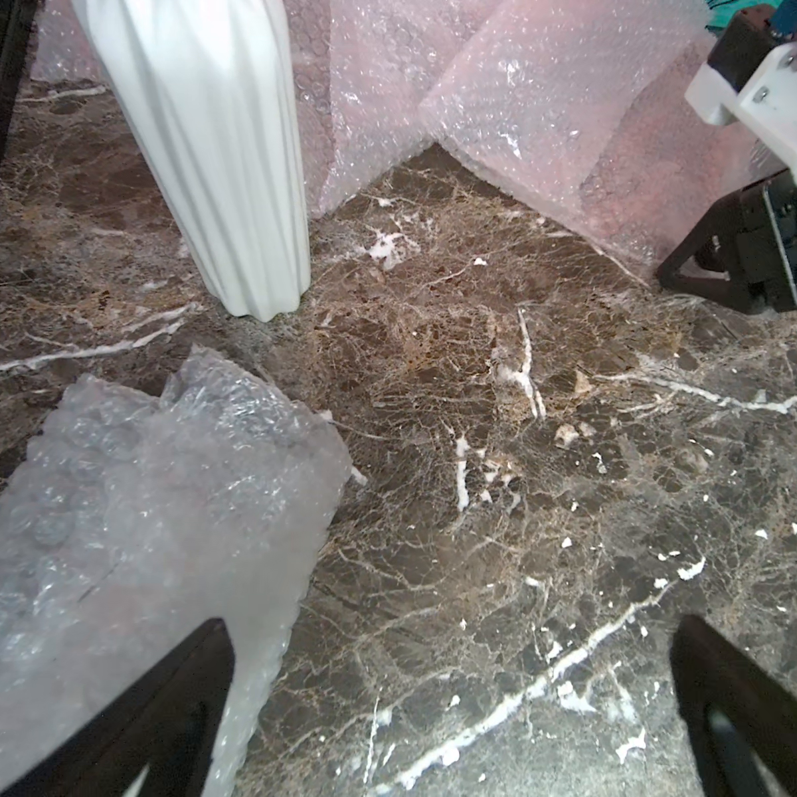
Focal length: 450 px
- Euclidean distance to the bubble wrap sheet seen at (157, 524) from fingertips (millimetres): 107
